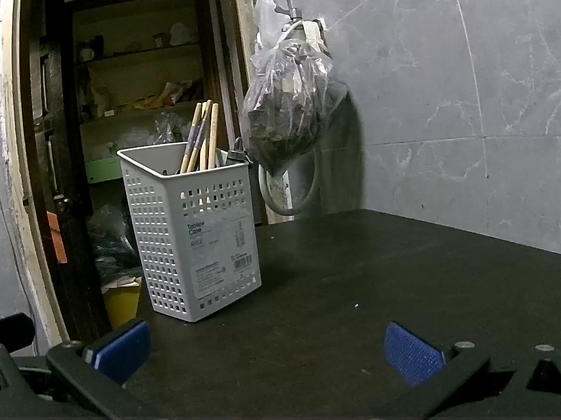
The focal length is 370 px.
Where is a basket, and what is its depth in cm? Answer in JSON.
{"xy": [192, 221], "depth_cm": 33.4}
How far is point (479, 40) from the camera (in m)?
0.39
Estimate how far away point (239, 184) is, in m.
0.38
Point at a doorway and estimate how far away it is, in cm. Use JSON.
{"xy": [126, 2], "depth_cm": 186.6}
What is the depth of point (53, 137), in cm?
148.4
